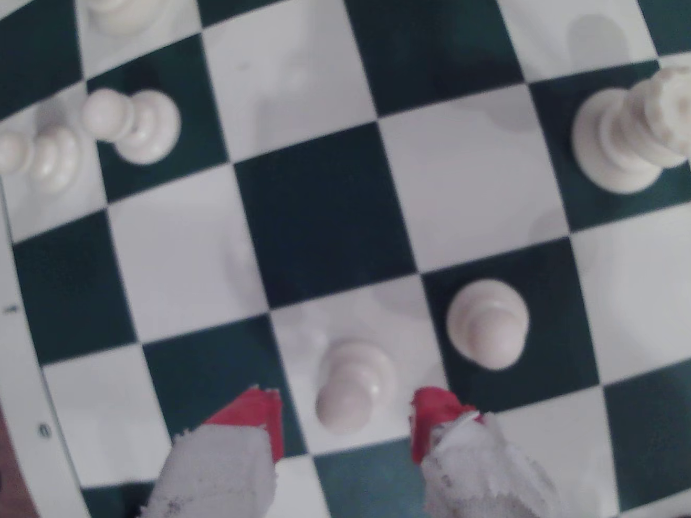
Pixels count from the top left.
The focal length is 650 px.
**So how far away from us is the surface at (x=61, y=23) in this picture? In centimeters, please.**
16.3

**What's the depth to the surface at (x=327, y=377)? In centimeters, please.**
14.9

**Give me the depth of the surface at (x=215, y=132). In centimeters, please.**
15.7

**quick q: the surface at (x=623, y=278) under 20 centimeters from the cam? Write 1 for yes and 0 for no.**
1

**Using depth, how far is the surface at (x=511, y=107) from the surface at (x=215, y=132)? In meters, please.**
0.073

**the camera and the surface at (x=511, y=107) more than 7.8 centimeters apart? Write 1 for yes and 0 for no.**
1

